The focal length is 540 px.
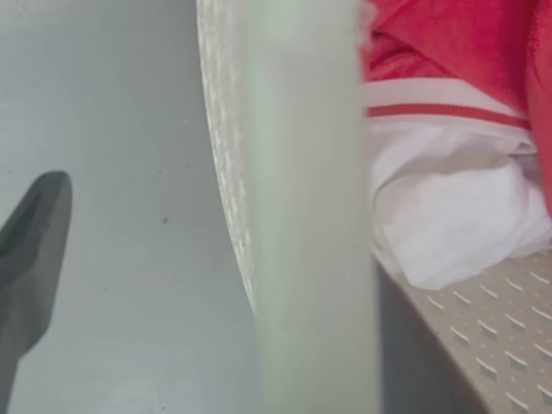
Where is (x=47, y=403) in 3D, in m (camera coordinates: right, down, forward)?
(-0.125, 0.109, 0.290)

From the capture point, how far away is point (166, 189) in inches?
9.74

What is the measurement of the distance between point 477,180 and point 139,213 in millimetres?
144

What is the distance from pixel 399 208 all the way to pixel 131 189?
0.117 m

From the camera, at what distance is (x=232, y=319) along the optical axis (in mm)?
293

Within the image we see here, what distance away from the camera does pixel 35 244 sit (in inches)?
3.10

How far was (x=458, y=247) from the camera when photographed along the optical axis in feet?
0.734

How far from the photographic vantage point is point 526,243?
24.7cm

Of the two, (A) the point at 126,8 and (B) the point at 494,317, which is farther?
(B) the point at 494,317

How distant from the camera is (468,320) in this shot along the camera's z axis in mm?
248

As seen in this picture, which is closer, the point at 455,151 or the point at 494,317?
the point at 455,151

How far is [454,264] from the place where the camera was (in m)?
0.228

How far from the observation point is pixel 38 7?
7.93 inches

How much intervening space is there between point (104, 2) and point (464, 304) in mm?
202

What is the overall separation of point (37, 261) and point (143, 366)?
9.13 inches

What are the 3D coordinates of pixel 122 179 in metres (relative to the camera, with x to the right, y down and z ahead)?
(-0.070, -0.012, 0.240)

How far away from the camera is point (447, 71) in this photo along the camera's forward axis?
20.2 centimetres

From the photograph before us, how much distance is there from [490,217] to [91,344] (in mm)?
199

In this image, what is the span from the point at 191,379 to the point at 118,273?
0.081 m

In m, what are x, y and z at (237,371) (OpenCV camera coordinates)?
(-0.022, 0.092, 0.311)
